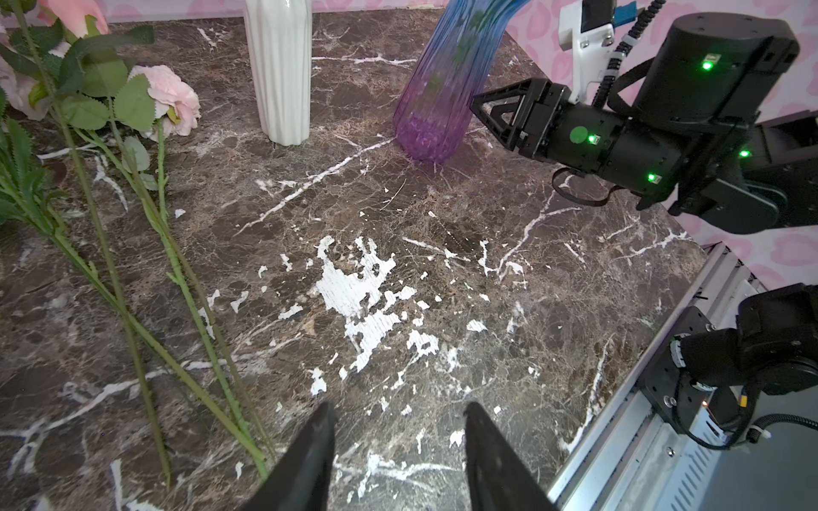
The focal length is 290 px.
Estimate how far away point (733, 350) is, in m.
0.34
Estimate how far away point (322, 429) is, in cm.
7.9
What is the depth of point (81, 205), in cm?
27.1
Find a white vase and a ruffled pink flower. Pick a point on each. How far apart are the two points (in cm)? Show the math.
White vase: at (277, 20), depth: about 24.1 cm
Ruffled pink flower: at (171, 93), depth: about 30.4 cm
Gap in the image plane: about 14.1 cm
Depth gap = 30.4 - 24.1 = 6.3 cm
Distance = sqrt(gap in the image plane^2 + depth gap^2) = sqrt(14.1^2 + 6.3^2) = 15.4 cm
